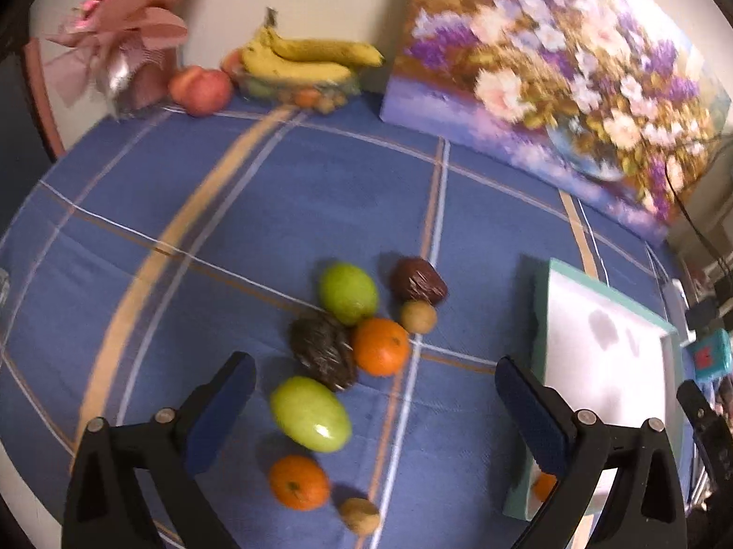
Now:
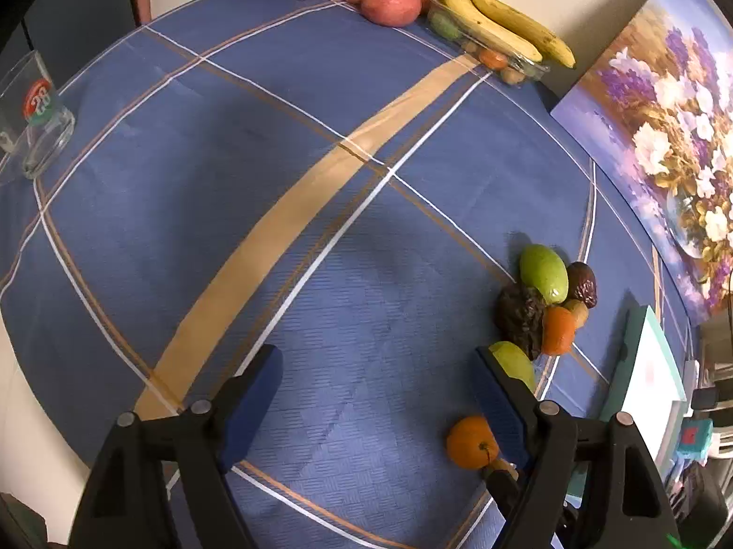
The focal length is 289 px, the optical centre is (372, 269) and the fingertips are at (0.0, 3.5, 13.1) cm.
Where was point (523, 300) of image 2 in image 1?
[303, 332]
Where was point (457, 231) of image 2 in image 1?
[249, 285]
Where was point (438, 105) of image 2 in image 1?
[235, 174]
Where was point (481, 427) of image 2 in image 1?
[287, 466]
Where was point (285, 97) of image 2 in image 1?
[120, 222]
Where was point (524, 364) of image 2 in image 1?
[314, 399]
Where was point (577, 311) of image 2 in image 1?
[414, 313]
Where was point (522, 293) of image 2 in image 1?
[301, 325]
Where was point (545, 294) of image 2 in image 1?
[341, 313]
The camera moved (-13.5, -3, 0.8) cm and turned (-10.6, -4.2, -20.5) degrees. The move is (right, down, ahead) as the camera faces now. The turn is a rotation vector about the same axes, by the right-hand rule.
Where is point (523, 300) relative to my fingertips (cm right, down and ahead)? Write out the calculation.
Same point in image 1: (303, 332)
Lens distortion: too large to triangulate
Estimated depth ≈ 17.2 cm
Right of the camera ≈ 10.0 cm
Down from the camera ≈ 2.1 cm
From the fingertips = (right, down, depth) − fingertips = (10.0, 2.1, 17.2) − (0.0, 3.5, 13.1) = (10.0, -1.4, 4.1) cm
If I closed now, would that point be between the fingertips? no
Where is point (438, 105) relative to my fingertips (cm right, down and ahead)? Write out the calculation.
Same point in image 1: (235, 174)
Lens distortion: too large to triangulate
Estimated depth ≈ 24.3 cm
Right of the camera ≈ 6.4 cm
Down from the camera ≈ -15.8 cm
From the fingertips = (right, down, depth) − fingertips = (6.4, -15.8, 24.3) − (0.0, 3.5, 13.1) = (6.4, -19.3, 11.2) cm
If I closed now, would that point be between the fingertips? no
